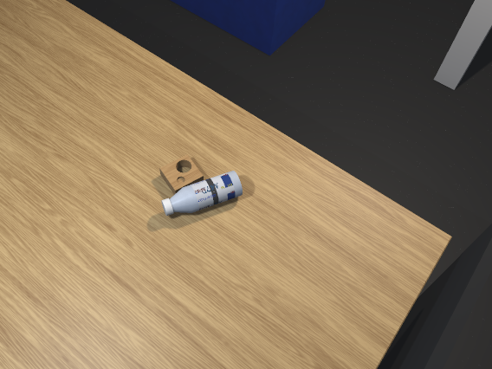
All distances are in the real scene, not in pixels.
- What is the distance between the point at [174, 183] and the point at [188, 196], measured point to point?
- 5.8cm
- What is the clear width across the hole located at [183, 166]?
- 3.0cm
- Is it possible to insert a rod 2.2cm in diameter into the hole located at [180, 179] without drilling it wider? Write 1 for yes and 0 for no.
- 0
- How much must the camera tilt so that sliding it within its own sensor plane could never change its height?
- 32°
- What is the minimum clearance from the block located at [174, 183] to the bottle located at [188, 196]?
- 0.6cm
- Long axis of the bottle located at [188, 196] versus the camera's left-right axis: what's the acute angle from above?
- 24°
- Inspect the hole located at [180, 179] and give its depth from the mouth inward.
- 0.5cm
